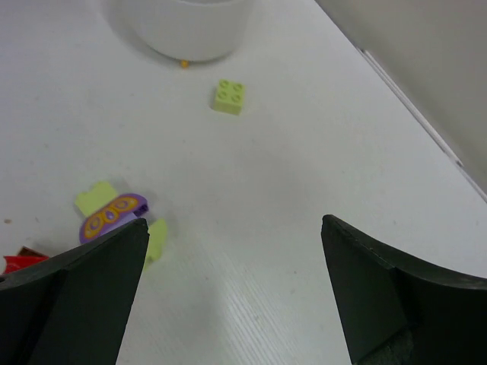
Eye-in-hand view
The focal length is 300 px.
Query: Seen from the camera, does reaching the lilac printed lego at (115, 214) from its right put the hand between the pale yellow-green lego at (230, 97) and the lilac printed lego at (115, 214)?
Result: yes
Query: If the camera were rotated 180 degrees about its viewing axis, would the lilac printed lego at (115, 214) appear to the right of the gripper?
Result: yes
